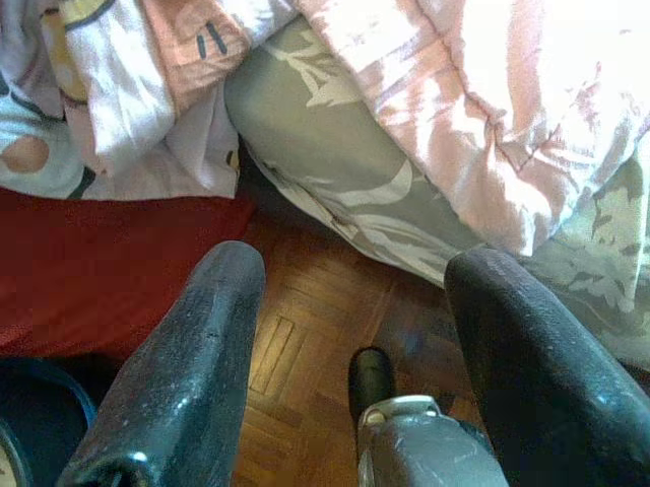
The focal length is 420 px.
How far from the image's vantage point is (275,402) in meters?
0.644

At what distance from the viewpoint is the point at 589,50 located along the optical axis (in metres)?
0.221

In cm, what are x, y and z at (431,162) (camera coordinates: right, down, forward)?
(6.7, -5.1, 25.8)

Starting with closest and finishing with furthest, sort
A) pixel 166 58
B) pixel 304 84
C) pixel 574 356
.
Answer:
1. pixel 574 356
2. pixel 166 58
3. pixel 304 84

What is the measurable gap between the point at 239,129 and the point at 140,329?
40.8 cm

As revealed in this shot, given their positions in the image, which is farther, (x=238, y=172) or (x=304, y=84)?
(x=238, y=172)

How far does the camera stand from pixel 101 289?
49.1 centimetres

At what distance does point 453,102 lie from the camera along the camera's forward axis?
239 millimetres

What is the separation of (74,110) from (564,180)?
30.8 cm

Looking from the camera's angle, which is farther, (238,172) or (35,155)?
(238,172)

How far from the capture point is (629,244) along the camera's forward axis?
0.836ft

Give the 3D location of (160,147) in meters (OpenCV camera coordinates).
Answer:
(-0.118, -0.069, 0.294)

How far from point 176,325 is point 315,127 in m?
0.239

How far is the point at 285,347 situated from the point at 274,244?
0.169 metres

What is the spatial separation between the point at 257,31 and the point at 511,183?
177mm

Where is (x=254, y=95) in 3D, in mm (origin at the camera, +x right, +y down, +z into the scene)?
(-50, -104, 288)

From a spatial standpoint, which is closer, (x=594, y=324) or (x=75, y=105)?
(x=75, y=105)

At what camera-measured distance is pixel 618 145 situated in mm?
223

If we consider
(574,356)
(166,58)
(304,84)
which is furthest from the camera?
(304,84)

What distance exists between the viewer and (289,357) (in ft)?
2.144

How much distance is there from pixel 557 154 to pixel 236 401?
0.229m

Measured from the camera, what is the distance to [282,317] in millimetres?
664

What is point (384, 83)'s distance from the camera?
24.6cm
